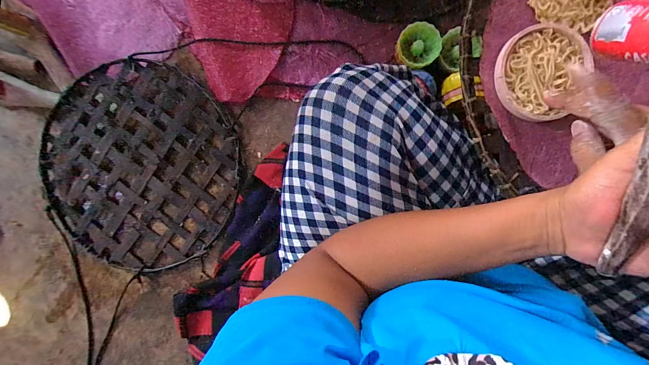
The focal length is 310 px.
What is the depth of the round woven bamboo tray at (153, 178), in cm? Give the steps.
Edges: (148, 59), (148, 272)
Real span ≈ 36.8 cm
Span in pixels = 272 − 59 = 213 px
Distance = focal length × real span / span in pixels = 310 × 36.8 / 213 = 53.6 cm
